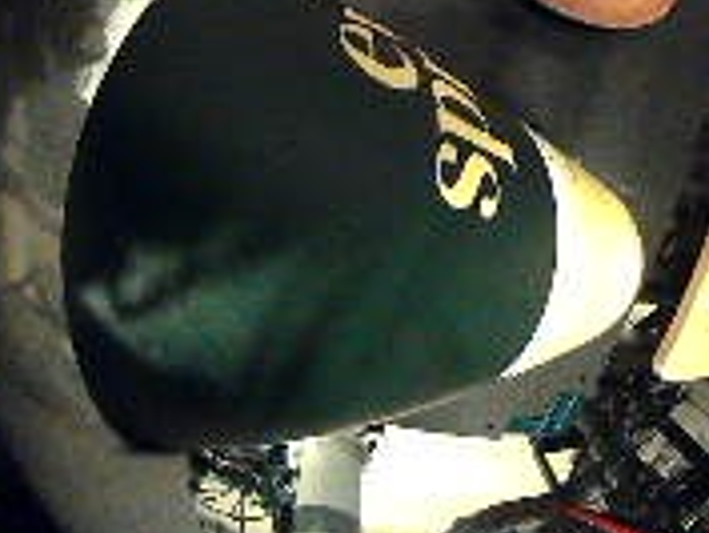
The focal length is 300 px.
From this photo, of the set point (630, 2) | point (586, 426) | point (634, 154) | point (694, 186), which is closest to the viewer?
point (630, 2)

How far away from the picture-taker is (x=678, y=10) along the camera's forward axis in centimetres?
11.6

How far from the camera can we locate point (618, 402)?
927 millimetres

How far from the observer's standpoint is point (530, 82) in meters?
0.204

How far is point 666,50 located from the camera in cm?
14.4

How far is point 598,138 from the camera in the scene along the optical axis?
8.08 inches

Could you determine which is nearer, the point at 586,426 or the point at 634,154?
the point at 634,154

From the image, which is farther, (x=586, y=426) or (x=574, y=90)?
(x=586, y=426)

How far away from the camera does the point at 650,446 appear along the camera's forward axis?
131.5 cm

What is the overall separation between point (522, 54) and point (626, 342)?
62.40 inches

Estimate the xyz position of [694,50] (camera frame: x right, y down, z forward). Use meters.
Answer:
(0.377, -0.250, 0.128)

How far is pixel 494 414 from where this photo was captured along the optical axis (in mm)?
338

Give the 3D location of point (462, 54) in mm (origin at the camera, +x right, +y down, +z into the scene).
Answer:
(80, -186, 211)

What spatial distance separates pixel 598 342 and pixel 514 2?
1.310 feet

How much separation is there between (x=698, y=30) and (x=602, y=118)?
0.225m

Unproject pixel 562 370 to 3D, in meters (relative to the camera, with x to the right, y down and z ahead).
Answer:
(0.232, 0.142, 0.303)

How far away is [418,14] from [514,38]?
0.094 m

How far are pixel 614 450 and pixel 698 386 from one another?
143.2 centimetres

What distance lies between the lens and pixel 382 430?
0.493m

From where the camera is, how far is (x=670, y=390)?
90.6 centimetres

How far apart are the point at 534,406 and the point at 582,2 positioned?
1.509 feet

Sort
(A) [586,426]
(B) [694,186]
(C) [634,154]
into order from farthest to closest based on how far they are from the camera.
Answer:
(A) [586,426] > (B) [694,186] > (C) [634,154]

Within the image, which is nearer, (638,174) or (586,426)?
(638,174)
